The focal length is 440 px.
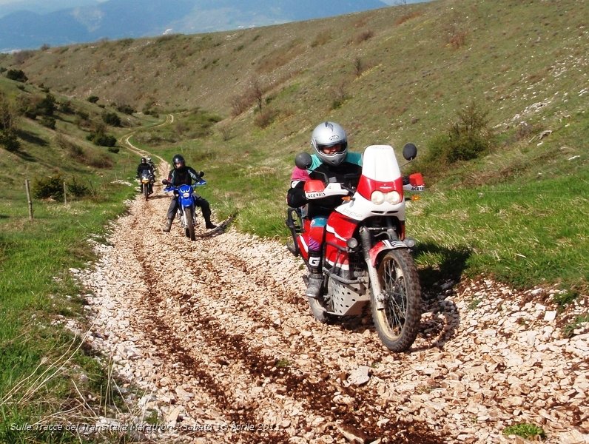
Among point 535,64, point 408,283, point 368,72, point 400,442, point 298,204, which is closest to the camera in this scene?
point 400,442

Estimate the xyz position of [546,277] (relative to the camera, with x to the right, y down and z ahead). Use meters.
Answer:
(2.99, 0.66, 5.26)

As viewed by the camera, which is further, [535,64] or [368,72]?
[368,72]

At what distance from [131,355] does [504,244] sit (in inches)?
210

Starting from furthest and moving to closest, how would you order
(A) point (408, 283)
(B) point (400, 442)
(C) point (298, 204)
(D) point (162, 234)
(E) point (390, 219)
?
(D) point (162, 234)
(C) point (298, 204)
(E) point (390, 219)
(A) point (408, 283)
(B) point (400, 442)

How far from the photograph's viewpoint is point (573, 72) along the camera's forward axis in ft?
73.9

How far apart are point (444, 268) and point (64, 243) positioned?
970cm

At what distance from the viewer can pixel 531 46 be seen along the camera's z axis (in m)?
30.8

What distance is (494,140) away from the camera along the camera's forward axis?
63.6 feet

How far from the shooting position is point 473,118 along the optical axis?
1981cm

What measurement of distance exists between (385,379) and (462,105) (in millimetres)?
26502

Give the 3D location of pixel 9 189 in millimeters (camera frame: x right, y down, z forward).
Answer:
(-15615, -1767, 24328)

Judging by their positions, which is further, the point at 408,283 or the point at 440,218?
the point at 440,218

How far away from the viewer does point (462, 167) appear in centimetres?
1781

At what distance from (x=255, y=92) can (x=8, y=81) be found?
31.8 metres

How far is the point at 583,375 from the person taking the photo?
3.85 metres

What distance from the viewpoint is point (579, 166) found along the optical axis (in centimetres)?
1234

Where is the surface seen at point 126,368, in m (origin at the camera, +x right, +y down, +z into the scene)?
(-2.02, 1.76, 5.34)

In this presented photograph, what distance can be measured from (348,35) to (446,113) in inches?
2158

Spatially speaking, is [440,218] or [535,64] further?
[535,64]

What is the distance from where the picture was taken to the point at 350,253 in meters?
5.58

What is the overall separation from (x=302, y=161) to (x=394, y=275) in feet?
5.98

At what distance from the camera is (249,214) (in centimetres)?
1359
